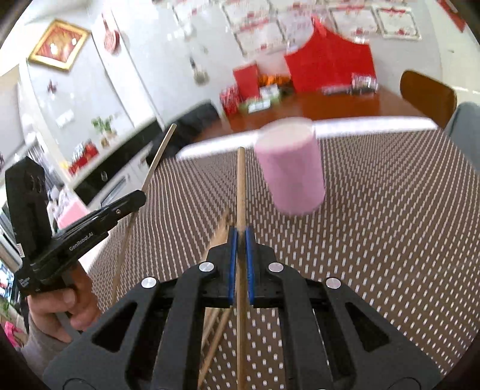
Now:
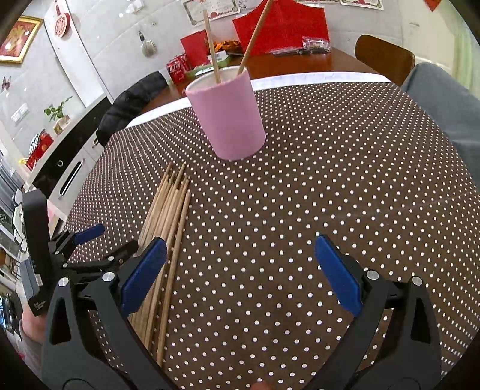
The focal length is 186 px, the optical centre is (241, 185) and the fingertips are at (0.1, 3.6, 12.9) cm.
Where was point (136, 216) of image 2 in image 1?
[190, 258]
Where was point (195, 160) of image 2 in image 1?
[254, 207]
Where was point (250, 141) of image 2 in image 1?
[311, 196]
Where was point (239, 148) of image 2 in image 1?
[300, 202]
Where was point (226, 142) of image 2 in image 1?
[288, 195]
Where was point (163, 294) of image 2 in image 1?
[212, 336]
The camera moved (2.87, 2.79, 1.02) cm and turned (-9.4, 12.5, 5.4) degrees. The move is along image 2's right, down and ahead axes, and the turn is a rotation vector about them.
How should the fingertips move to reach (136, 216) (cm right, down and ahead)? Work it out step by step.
In image 1: (190, 258)
Lens distortion: too large to triangulate
Depth: about 23.9 cm
Right of the camera: about -15.3 cm
Down from the camera: about 4.6 cm
From the fingertips = (right, down, depth) - fingertips = (-15.3, 4.6, 23.9) - (0.1, 3.6, 12.9) = (-15.4, 1.0, 11.0) cm
Between the fingers? no
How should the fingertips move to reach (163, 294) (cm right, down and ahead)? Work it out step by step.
In image 1: (212, 336)
Lens distortion: too large to triangulate
Depth: about 15.8 cm
Right of the camera: about -8.2 cm
Down from the camera: about 11.4 cm
From the fingertips = (right, down, depth) - fingertips = (-8.2, 11.4, 15.8) - (0.1, 3.6, 12.9) = (-8.3, 7.8, 2.9) cm
Between the fingers? no
